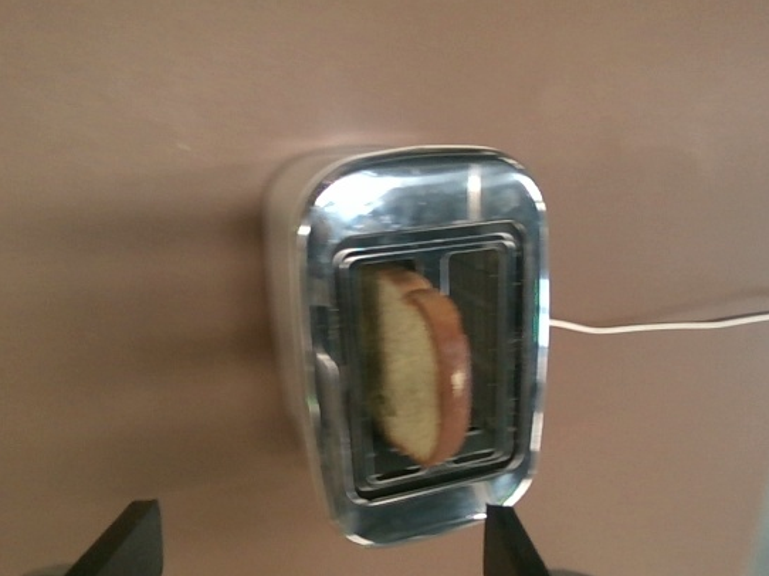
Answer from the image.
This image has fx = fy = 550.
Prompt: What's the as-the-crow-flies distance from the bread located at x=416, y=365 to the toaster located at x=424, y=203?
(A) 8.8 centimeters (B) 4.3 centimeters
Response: A

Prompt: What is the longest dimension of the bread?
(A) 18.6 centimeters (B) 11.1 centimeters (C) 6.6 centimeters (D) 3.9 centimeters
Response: B

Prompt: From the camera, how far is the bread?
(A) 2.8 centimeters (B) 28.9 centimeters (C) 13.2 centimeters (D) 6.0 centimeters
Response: B

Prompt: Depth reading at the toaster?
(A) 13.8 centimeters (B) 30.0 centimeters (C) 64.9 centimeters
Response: B

